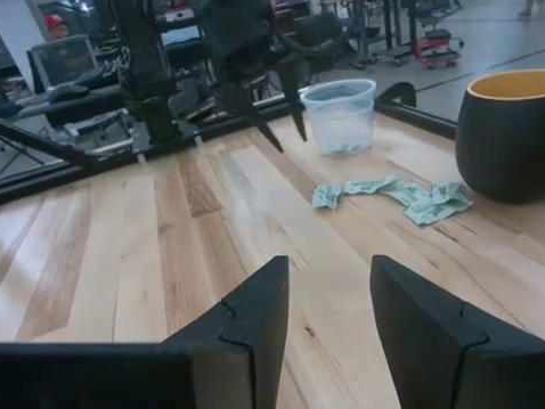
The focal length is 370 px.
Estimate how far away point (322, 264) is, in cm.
33.6
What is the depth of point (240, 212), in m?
0.45
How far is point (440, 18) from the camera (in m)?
4.04
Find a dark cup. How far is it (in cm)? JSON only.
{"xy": [520, 131], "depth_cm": 30.3}
